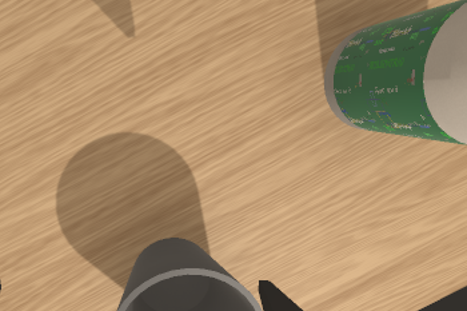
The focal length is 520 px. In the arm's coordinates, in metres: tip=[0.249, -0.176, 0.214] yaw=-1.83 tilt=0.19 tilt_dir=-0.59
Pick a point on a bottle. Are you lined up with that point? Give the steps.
Bottle: pixel (424, 74)
Spot straight below the gripper: (129, 201)
Gap right in the image ≈ 0.117 m
Gap up in the image ≈ 0.072 m
Image right, in the arm's axes = (cos(yaw), sin(yaw)) = (cos(-1.83), sin(-1.83)) = (-0.256, -0.967)
Image up, in the arm's axes = (-sin(yaw), cos(yaw)) = (0.967, -0.256)
Move = gap right * image right + gap up * image up = 0.117 * (-0.256, -0.967) + 0.072 * (0.967, -0.256) = (0.040, -0.132) m
Target = tip + move = (0.249, -0.176) + (0.040, -0.132) = (0.289, -0.308) m
Distance to move = sqrt(0.040^2 + (-0.132)^2) = 0.138 m
Lined up (within 0.02 m)? 0.138 >= 0.02, so no
